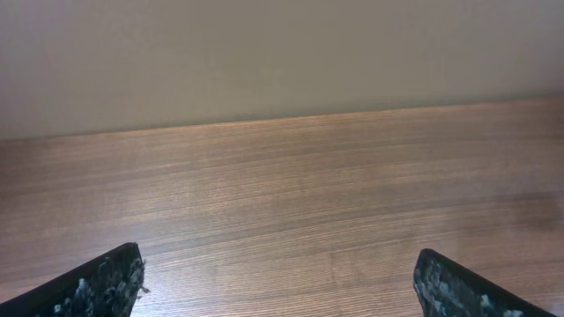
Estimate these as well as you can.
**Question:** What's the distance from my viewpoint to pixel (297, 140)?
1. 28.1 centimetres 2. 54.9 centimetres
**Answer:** 2. 54.9 centimetres

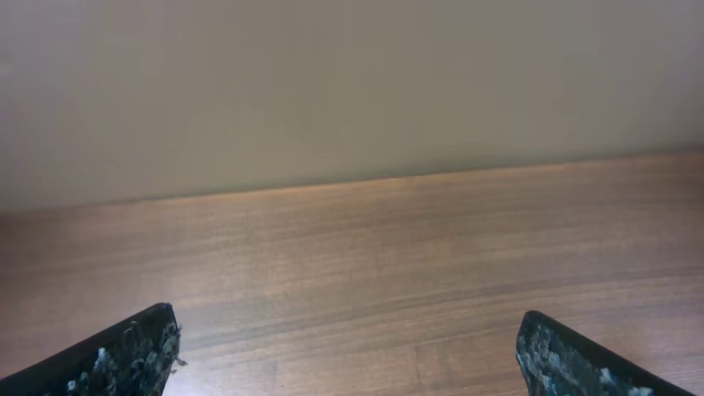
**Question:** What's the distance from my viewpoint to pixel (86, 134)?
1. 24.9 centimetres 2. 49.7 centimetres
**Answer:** 2. 49.7 centimetres

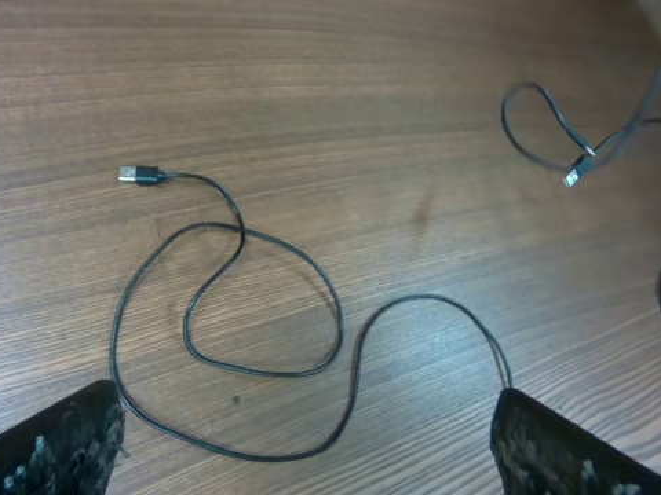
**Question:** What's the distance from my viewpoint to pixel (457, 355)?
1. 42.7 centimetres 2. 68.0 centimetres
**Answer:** 1. 42.7 centimetres

